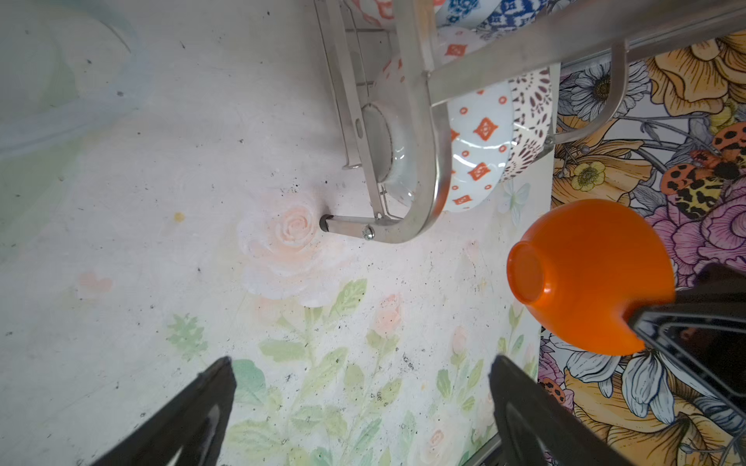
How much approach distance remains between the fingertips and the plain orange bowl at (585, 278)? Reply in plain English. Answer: Roughly 0.077 m.
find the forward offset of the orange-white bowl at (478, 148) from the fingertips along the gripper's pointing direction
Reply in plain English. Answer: Approximately 0.082 m.
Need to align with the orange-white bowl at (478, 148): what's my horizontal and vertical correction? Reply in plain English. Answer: 0.064 m right and 0.058 m up.
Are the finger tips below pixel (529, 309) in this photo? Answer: Yes.
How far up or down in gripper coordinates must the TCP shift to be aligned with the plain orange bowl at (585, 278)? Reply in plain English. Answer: Shift 0.020 m down.
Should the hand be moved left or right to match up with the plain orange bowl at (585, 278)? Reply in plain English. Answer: The answer is right.
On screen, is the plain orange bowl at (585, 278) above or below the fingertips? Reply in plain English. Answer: In the photo, the plain orange bowl at (585, 278) is above the fingertips.
